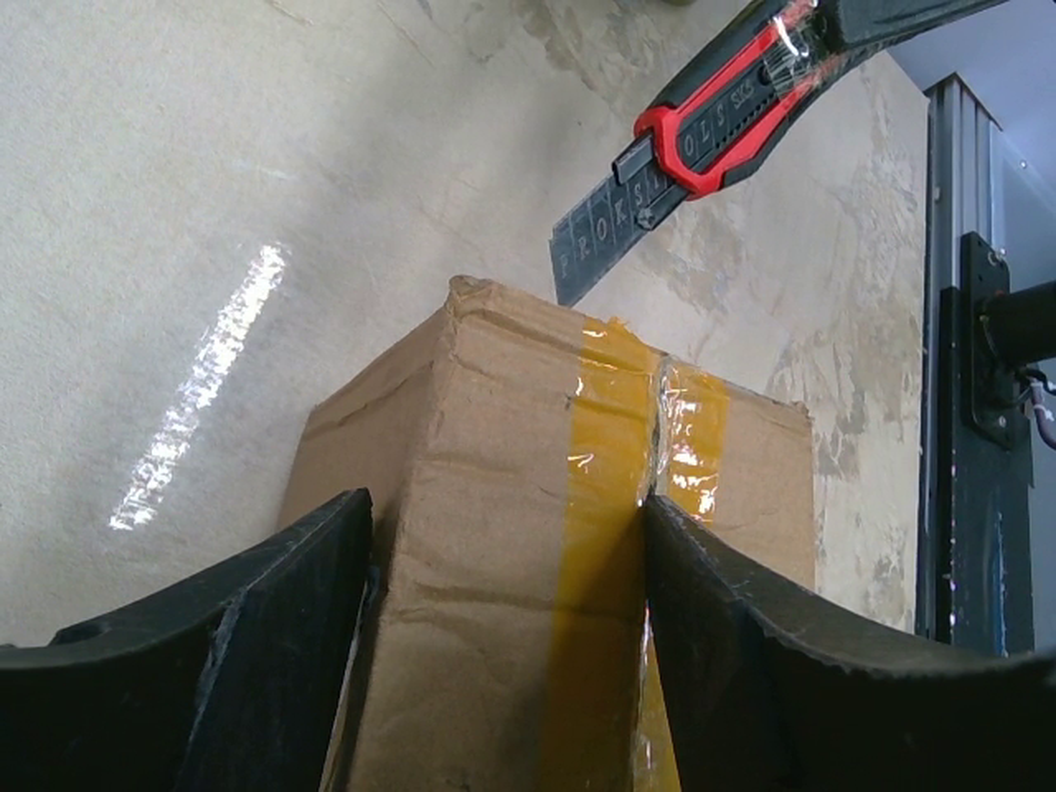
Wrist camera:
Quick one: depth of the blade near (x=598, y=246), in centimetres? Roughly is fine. Close to 16 centimetres.
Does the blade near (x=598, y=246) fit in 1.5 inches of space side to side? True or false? true
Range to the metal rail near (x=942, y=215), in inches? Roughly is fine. The metal rail near (x=942, y=215) sits about 24 inches away.
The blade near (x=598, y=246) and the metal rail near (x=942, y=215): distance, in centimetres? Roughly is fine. 59 centimetres
